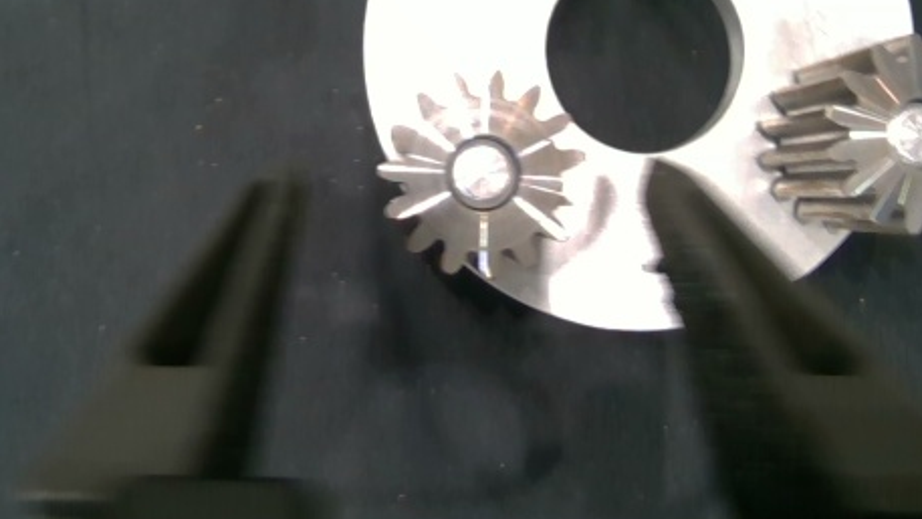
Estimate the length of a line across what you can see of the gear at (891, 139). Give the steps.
Real size ~ 4.1 cm
Edge pixels: (891, 41), (891, 231)
Apparent size = 231 - 41 = 190 px
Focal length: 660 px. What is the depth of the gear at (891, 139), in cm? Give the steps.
Depth = focal length * real size / apparent size = 660 * 4.1 / 190 = 14.2 cm
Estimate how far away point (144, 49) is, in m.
0.165
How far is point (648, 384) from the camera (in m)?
0.172
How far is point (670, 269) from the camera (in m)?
0.112
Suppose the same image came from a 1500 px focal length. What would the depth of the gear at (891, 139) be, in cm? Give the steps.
Depth = focal length * real size / apparent size = 1500 * 4.1 / 190 = 32.4 cm
